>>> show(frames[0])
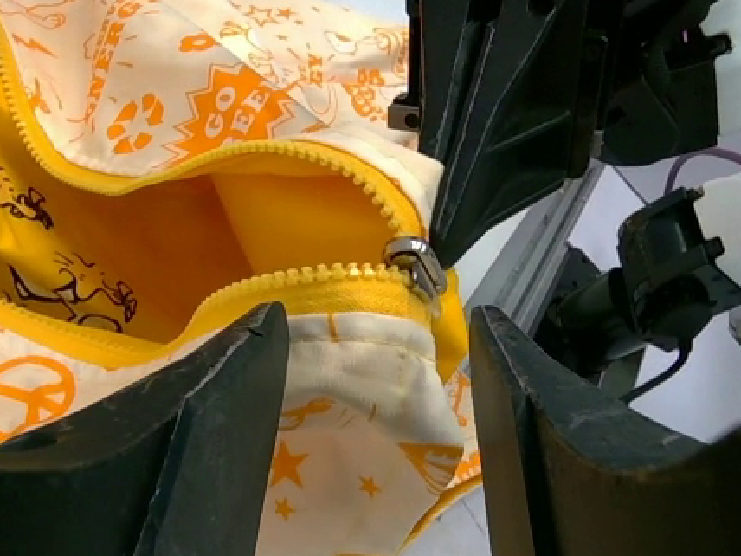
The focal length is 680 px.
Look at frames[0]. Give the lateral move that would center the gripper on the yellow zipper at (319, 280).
1.4 centimeters left
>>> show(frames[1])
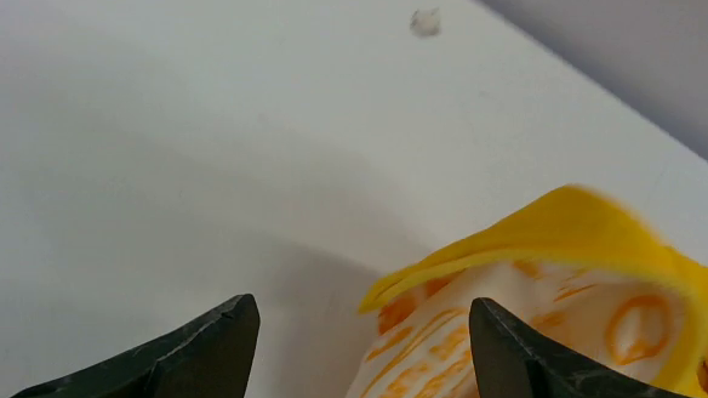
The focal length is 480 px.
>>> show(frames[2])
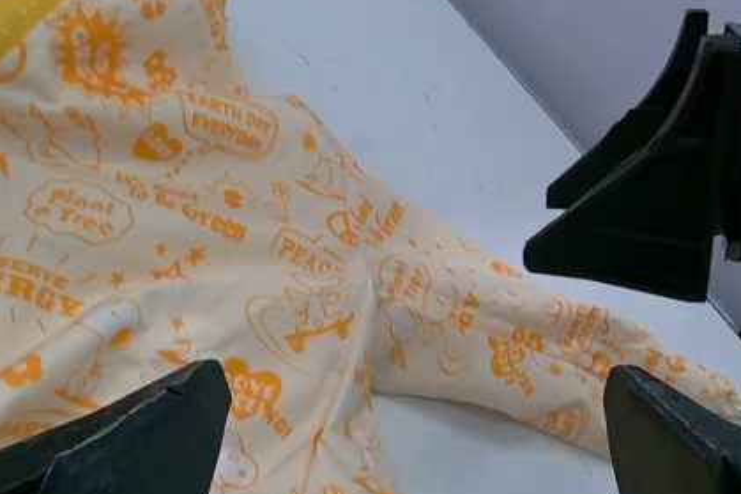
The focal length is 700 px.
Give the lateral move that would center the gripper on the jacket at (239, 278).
9.9 centimeters left
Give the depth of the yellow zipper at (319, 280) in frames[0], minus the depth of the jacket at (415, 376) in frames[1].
-3.5 centimeters
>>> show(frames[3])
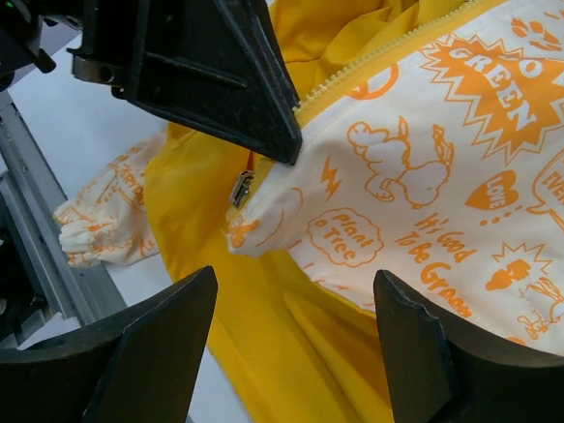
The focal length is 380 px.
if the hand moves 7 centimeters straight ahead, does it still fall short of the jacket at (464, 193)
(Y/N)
N
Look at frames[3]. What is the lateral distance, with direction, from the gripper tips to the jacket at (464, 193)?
7.8 centimeters right
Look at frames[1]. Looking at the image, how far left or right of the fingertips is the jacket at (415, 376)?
2.0 centimeters right
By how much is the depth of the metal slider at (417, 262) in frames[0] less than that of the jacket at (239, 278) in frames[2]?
19.7 centimeters
